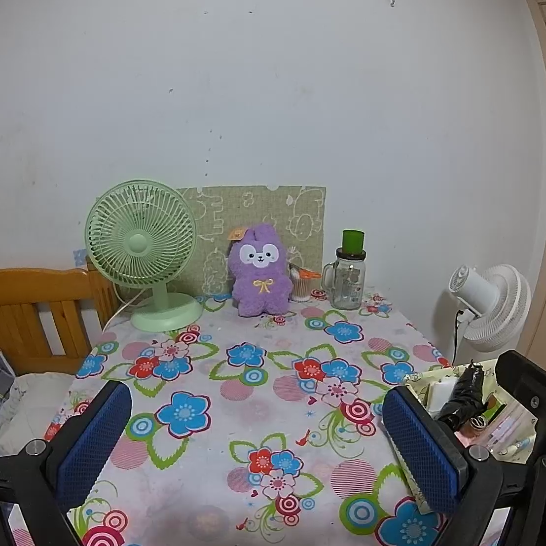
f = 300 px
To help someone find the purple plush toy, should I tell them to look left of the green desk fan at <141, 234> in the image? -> No.
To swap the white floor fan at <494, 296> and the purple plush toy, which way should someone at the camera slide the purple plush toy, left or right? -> Right.
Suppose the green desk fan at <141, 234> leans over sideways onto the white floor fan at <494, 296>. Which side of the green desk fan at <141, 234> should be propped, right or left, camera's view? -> Right.
